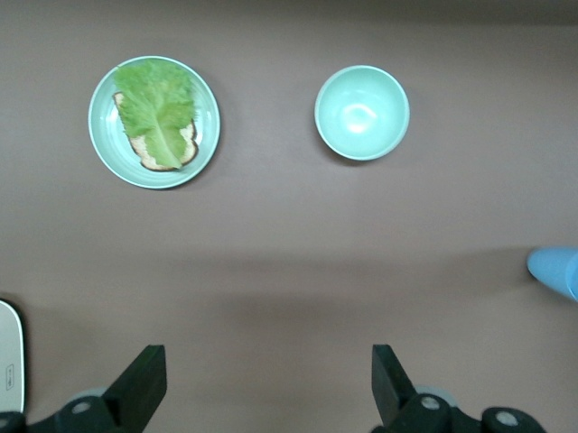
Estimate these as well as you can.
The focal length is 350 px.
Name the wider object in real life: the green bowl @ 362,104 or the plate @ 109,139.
the plate

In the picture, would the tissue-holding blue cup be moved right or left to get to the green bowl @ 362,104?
left

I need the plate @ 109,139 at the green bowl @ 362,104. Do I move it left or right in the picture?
right

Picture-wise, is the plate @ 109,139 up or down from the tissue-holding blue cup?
up

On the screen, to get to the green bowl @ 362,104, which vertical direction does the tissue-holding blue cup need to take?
up

